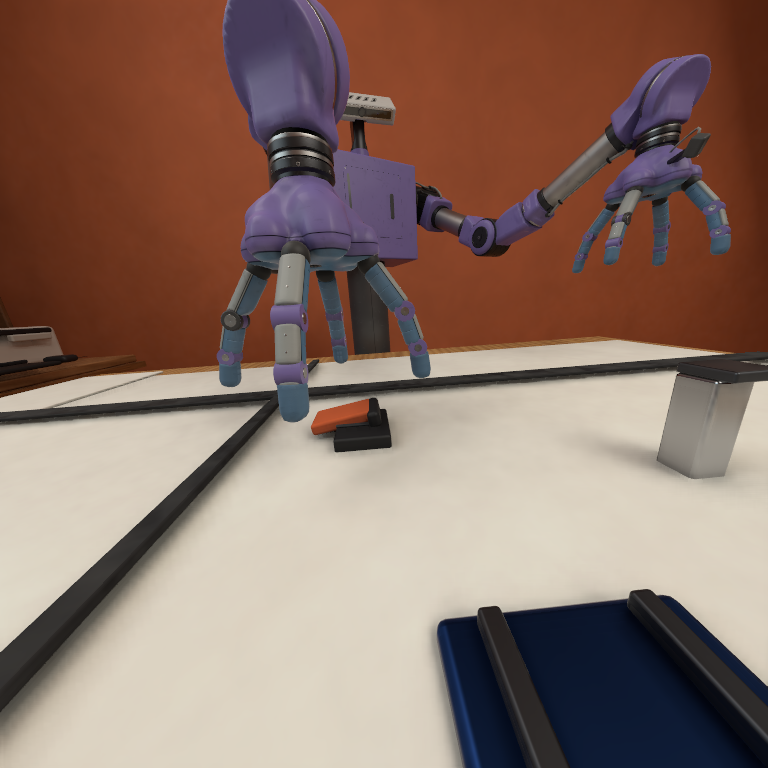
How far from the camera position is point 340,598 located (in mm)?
138

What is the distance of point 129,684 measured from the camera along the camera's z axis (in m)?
0.110

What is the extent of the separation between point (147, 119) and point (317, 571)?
9.423 feet

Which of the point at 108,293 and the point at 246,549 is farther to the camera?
the point at 108,293

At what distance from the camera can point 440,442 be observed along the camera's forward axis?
285mm

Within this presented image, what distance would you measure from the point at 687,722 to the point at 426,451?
0.195 m

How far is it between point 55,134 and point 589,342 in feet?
10.745

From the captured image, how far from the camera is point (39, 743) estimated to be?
96 mm

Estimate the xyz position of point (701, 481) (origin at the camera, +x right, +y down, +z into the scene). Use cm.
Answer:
(23.7, 7.3, 20.2)

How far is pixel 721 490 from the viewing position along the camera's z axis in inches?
7.54

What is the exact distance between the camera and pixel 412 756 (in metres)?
0.088

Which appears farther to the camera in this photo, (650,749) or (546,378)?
(546,378)

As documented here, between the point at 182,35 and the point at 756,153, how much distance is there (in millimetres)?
4064

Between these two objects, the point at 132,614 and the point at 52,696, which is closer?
the point at 52,696

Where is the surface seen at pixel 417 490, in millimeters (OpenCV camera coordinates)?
(26, 84, 214)

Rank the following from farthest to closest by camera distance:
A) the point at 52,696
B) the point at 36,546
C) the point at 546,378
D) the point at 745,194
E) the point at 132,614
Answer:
1. the point at 745,194
2. the point at 546,378
3. the point at 36,546
4. the point at 132,614
5. the point at 52,696

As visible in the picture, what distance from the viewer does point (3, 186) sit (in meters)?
1.821

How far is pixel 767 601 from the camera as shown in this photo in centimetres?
12.3

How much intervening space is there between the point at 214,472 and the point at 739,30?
3.864m

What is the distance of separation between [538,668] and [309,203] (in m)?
0.301

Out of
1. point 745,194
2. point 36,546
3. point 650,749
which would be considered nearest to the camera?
point 650,749

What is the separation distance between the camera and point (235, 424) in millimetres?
371

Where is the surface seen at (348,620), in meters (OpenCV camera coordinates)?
(-0.017, 0.112, 0.128)
